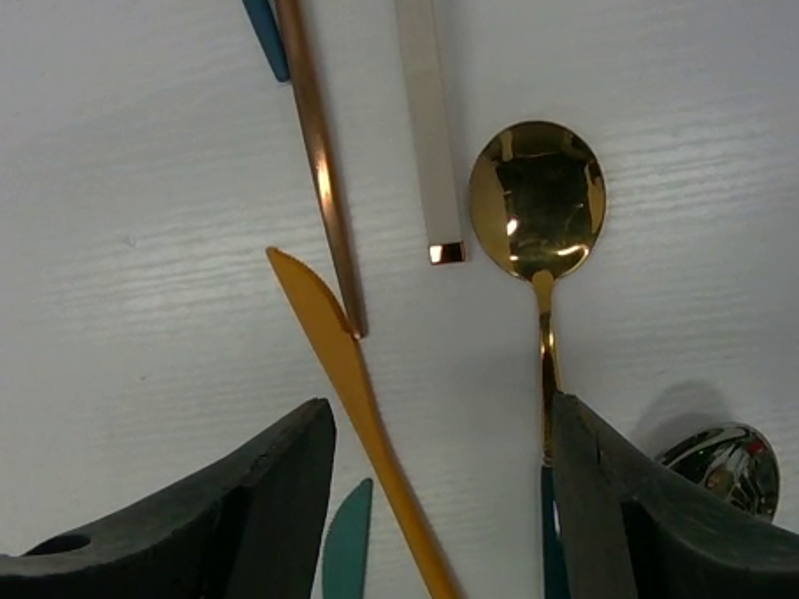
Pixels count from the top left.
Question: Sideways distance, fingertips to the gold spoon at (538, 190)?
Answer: Right 2.6 cm

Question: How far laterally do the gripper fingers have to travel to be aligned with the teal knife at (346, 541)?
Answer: Left 3.4 cm

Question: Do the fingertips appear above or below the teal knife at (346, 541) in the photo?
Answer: Above

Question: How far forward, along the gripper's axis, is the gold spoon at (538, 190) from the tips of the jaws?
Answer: 7.6 cm

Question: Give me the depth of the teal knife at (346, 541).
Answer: 23.0 cm

